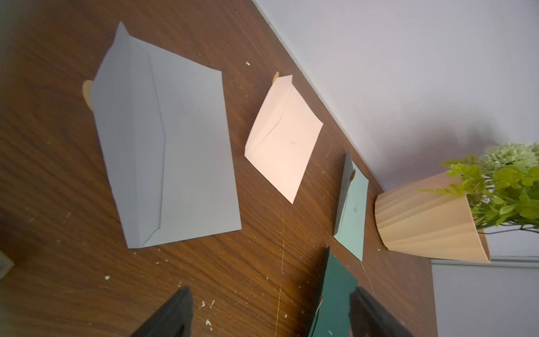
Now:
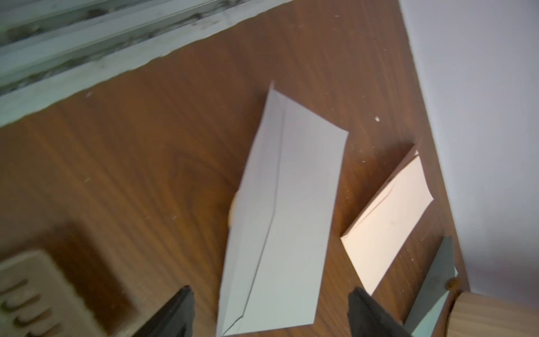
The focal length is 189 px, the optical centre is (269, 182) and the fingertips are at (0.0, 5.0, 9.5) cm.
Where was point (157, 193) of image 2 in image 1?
[18, 121]
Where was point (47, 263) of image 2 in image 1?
out of view
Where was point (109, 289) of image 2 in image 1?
out of view
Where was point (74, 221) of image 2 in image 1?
out of view
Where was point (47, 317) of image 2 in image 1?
out of view
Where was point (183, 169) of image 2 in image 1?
[46, 100]
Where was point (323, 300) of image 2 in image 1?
[246, 209]
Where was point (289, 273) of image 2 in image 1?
[200, 187]
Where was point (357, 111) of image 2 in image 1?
[226, 56]
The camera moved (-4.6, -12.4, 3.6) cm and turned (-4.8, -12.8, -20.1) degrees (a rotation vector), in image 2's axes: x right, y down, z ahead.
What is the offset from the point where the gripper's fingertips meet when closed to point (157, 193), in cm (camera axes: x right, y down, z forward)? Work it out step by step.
Match in image 1: (18, 121)
Lens distortion: small
Corrected for the turn = (18, 121) rotated by (4.8, 12.8, 20.1) degrees = (131, 55)
Shift in y = 55 − 193 = -138 px
Pixels from centre = 55 − 182 = -127 px
Depth = (focal length × move down − pixels from centre × move ahead) ÷ shift = (189 × (-12.4) − (-127) × 3.6) ÷ (-138) = (-2343.6 − (-457.2)) ÷ (-138) = -1886.4 ÷ (-138) = 13.7 cm
Right of the camera = (x − centre x) × depth ÷ focal length = (157 − 269) × 13.7 ÷ 189 = -8.1 cm
Down from the camera = (y − centre y) × depth ÷ focal length = (193 − 182) × 13.7 ÷ 189 = 0.8 cm
From the fingertips = (right, down, depth) − fingertips = (-8.1, 0.8, 13.7) − (0.0, 5.0, 9.5) = (-8.1, -4.2, 4.2) cm
Is that point where the fingertips would close? no
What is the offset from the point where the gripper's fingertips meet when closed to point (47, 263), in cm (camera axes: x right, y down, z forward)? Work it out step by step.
Match in image 1: out of view, so can't triangulate
Depth by eye ≈ 10.3 cm
Right of the camera ≈ -12.2 cm
Down from the camera ≈ 4.1 cm
From the fingertips = (right, down, depth) − fingertips = (-12.2, 4.1, 10.3) − (0.0, 5.0, 9.5) = (-12.2, -0.9, 0.8) cm
Is that point where the fingertips would close? no
